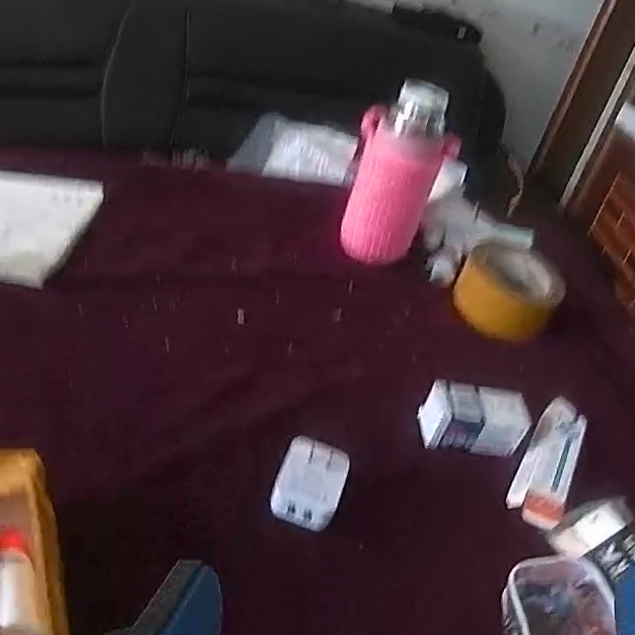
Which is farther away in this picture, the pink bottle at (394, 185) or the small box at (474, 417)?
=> pink bottle
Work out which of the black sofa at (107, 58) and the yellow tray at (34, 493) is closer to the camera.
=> yellow tray
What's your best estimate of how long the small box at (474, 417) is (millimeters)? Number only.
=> 89
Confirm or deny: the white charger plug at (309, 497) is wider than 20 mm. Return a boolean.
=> True
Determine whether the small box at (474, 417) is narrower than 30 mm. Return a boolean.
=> False
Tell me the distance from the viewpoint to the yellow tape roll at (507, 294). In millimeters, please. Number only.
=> 596
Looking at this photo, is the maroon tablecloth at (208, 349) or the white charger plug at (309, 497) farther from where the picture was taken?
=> maroon tablecloth
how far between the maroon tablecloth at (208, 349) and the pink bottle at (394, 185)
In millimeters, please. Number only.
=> 249
